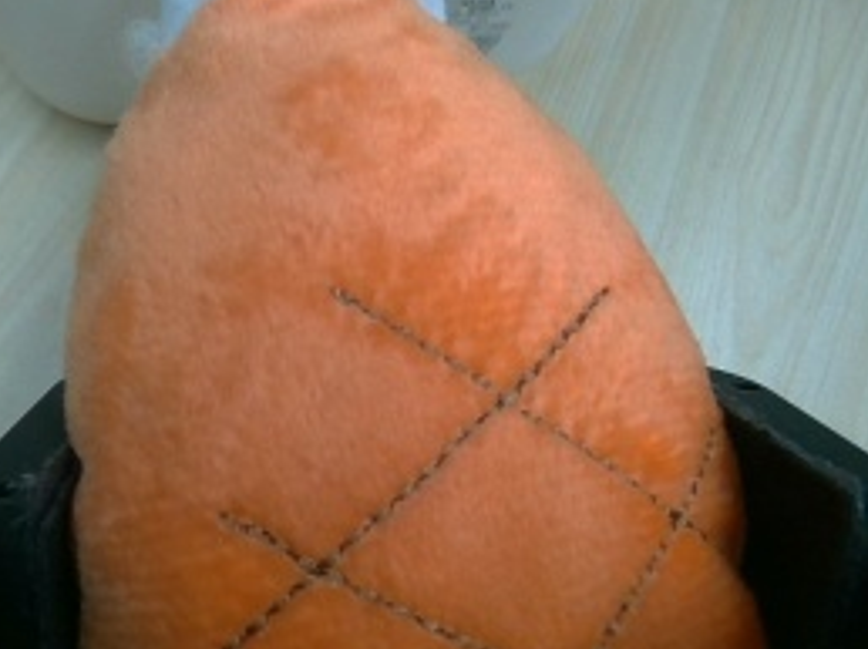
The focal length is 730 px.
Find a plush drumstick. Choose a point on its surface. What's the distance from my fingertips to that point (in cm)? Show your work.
Where the fingertips would meet: at (398, 408), depth ≈ 11.4 cm
Plush drumstick: at (398, 411), depth ≈ 6.5 cm
Forward = object depth - fingertip depth = 6.5 - 11.4 = -4.9 cm
Right of the fingertips ≈ -0.4 cm
Down from the fingertips ≈ -0.3 cm
Total distance = √(forward² + right² + down²) = √((-4.9)² + (-0.4)² + (-0.3)²) = 4.9 cm
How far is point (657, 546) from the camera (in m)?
0.067
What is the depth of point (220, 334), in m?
0.067
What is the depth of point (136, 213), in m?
0.073
